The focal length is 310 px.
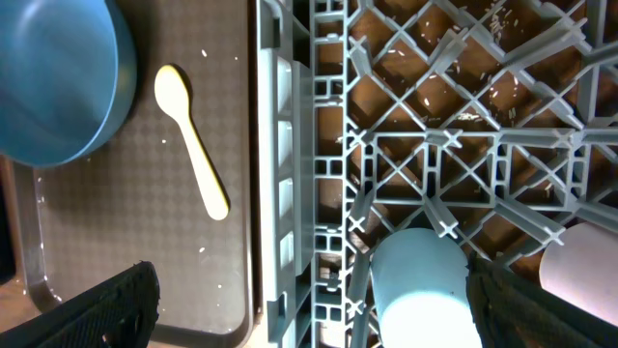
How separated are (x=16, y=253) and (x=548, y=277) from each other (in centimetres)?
57.2

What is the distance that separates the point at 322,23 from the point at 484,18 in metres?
0.12

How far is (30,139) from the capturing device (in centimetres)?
32.9

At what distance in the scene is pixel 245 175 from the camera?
30.2 cm

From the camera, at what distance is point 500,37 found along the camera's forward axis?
235 millimetres

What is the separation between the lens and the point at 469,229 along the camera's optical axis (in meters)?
0.25

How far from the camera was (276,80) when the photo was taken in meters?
0.19

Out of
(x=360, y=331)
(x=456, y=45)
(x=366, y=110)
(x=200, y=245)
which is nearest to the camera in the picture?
(x=456, y=45)

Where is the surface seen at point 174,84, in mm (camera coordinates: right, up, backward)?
(-129, 86, -305)

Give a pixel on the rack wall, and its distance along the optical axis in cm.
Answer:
(289, 145), 21.8 cm

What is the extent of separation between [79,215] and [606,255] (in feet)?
1.60

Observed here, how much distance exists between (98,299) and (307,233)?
200 mm

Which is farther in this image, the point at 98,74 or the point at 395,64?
the point at 98,74

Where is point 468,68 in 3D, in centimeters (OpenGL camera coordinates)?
(12.8, 8.2, -24.5)

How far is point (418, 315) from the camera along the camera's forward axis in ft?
0.56

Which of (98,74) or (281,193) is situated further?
(98,74)

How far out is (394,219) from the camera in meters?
0.27

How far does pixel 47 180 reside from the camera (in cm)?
36.4
